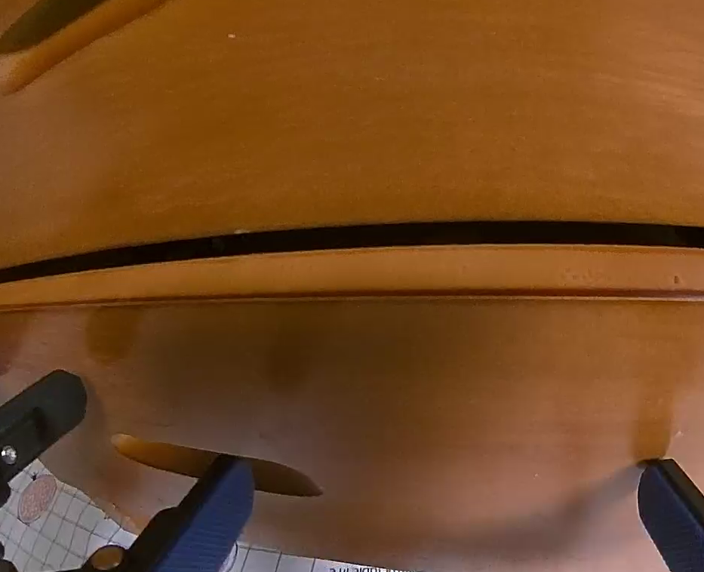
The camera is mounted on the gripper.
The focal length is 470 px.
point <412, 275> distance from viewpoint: 3.6 inches
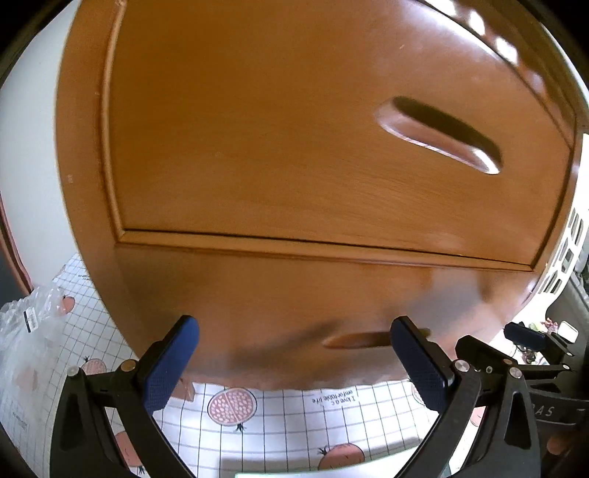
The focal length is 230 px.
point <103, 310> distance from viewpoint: 13.2 inches
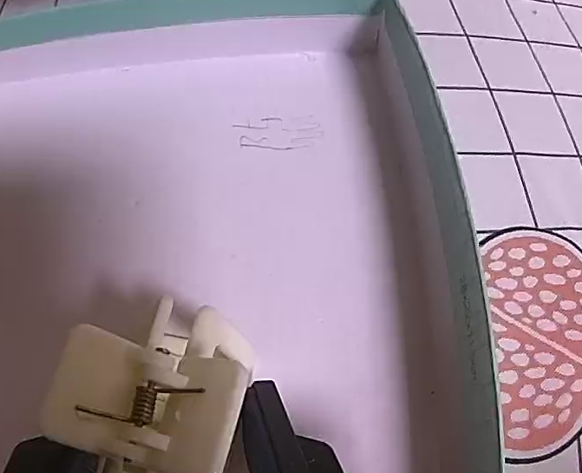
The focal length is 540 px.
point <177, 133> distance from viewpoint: 6.6 inches
